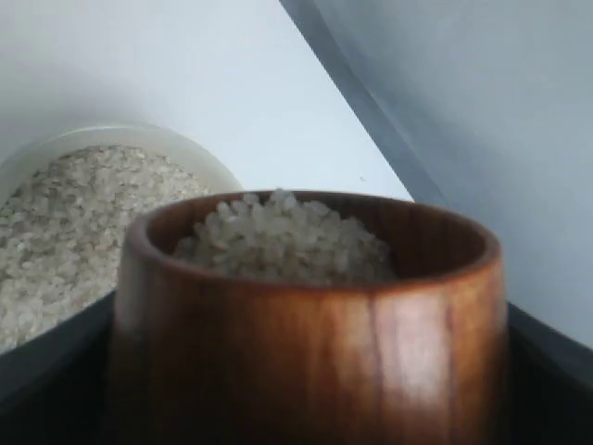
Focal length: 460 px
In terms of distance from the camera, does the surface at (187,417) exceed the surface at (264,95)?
no

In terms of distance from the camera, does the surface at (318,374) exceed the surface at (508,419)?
no

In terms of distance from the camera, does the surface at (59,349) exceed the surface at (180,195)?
no

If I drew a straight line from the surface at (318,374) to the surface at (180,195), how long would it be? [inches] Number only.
6.9

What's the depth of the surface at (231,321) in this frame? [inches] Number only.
2.5

